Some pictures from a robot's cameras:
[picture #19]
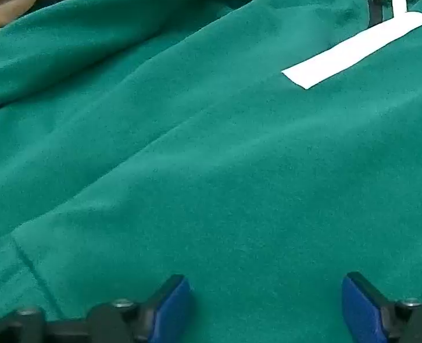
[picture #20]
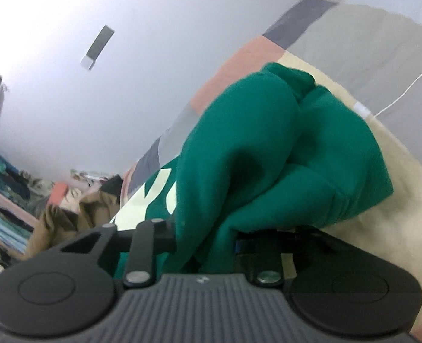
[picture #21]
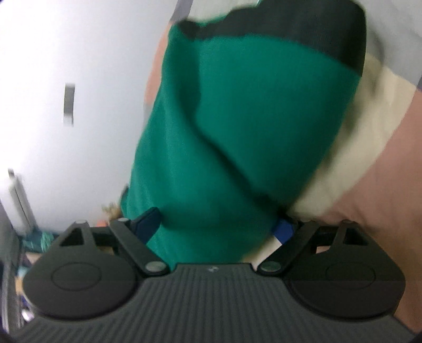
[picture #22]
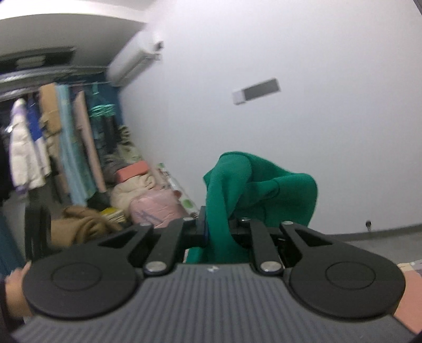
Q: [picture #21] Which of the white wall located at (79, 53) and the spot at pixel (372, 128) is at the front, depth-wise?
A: spot at pixel (372, 128)
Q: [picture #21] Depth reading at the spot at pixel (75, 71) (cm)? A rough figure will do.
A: 115
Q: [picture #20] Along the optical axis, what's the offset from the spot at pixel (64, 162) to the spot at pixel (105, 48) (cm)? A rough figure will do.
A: -55
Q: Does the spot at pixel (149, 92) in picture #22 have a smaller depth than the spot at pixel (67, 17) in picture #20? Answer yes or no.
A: No
